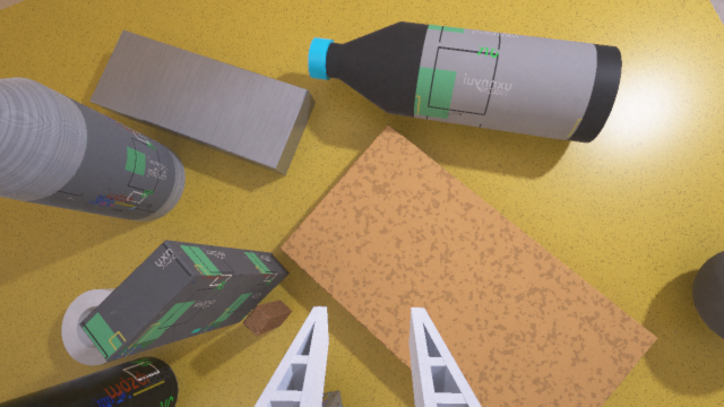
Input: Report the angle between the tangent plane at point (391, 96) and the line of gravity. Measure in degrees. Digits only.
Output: 29
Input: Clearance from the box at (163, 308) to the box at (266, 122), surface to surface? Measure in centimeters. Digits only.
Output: 6
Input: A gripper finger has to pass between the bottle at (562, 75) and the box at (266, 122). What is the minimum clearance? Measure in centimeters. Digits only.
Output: 1
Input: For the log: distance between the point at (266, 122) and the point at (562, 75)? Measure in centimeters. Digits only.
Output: 21
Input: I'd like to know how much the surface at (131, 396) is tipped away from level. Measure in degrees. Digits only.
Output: 90
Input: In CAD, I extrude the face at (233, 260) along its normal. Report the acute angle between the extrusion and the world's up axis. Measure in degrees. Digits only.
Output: 90
